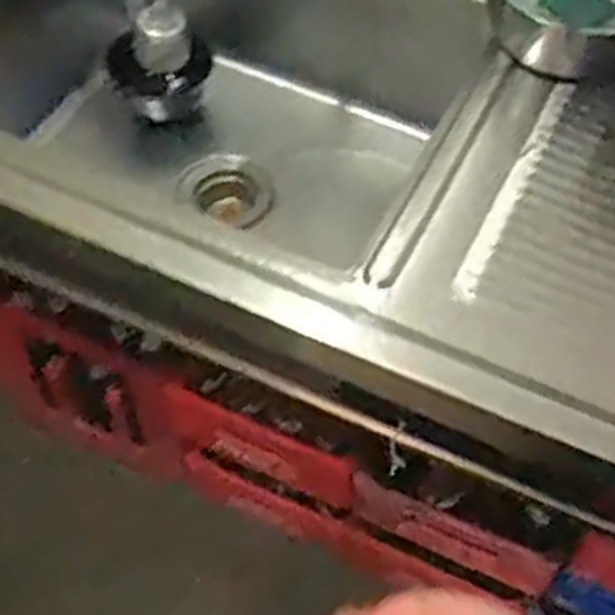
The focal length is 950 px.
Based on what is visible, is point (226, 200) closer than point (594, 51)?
No

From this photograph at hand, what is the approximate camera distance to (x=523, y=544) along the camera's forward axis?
112.1 centimetres

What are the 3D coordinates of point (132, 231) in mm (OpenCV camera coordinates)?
(-149, -65, 831)

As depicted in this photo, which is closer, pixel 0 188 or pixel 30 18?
pixel 0 188

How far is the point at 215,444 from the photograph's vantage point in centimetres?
128.7

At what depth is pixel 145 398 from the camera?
131.9 cm

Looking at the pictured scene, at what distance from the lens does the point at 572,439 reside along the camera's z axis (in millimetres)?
706

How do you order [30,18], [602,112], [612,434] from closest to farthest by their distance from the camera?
[612,434]
[602,112]
[30,18]

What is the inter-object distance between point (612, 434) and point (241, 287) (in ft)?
1.06

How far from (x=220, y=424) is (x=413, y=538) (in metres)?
0.29

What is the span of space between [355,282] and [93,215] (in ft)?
0.77

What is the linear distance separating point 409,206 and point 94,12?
574mm

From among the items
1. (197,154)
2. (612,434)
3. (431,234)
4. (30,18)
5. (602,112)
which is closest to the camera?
(612,434)

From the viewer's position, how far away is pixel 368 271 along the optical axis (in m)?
0.82

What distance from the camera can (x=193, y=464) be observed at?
4.499 ft

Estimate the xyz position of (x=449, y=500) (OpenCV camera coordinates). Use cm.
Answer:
(17.1, 23.1, 112.9)

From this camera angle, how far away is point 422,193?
0.86m

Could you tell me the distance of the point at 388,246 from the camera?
2.715 ft

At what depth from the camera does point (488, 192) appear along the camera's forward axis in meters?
0.84

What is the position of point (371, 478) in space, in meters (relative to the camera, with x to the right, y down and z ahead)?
(0.080, 0.210, 1.162)

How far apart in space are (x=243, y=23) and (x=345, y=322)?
760mm

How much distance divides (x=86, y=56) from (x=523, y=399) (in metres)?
0.78

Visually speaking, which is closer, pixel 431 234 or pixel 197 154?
pixel 431 234
